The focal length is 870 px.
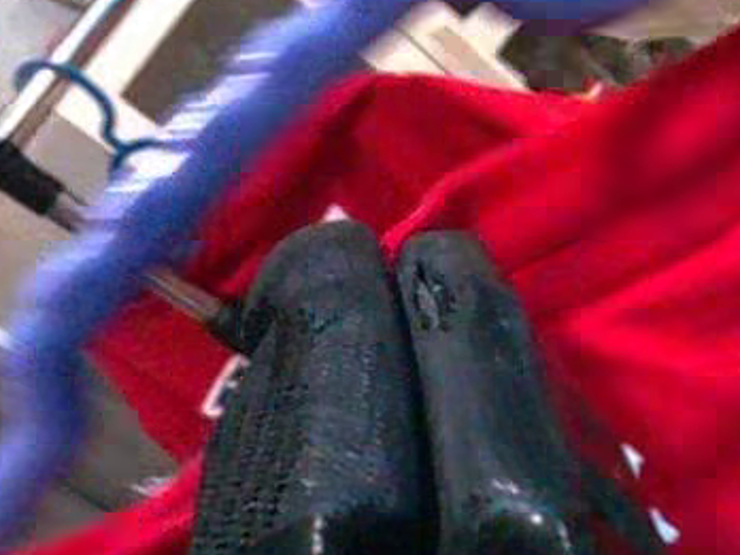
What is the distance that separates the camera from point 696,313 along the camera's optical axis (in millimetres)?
104

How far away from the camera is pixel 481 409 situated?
0.215 ft

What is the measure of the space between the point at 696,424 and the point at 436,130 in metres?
0.383

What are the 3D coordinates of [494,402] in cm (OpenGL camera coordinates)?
(0.9, -0.9, -6.5)

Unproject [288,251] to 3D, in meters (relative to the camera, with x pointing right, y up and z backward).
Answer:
(-0.008, 0.003, -0.085)

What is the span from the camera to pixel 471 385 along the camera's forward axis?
0.221 feet

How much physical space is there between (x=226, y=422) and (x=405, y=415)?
14 mm

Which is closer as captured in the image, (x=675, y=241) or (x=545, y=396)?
(x=545, y=396)

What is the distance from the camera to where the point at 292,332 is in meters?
0.072

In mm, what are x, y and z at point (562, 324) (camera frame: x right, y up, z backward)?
(23, -6, -107)

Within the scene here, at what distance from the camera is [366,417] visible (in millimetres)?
64

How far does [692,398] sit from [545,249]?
2.4 cm

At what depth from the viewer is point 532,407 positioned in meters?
0.066

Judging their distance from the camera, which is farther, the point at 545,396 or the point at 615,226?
the point at 615,226

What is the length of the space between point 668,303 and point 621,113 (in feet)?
0.076

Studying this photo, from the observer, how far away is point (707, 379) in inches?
4.09

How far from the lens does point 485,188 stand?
103 millimetres

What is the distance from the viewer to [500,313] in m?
0.074

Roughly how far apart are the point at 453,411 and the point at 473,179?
43 mm
